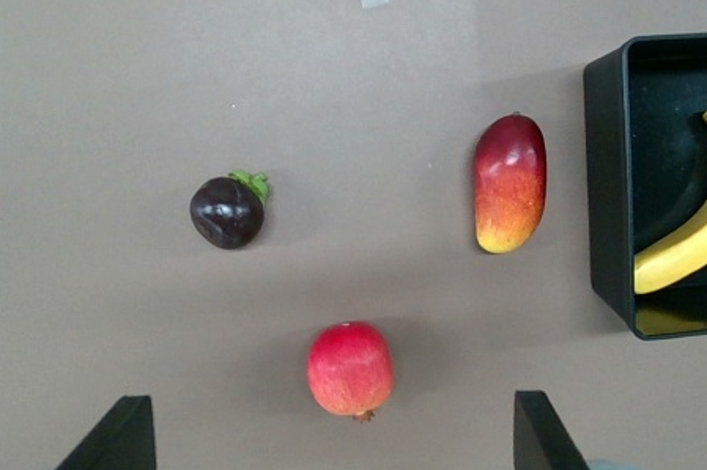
> To decrease the gap between the pomegranate and the mangosteen by moving only the pomegranate, do I sweep it left or right in the image?
left
> Suppose the mangosteen and the mango trade spots. Would the mangosteen then be the one farther right in the image?
yes
> Suppose a coordinate system puts the pomegranate at a lower x than the mango. Toward which image side, right or left, does x increase?
right
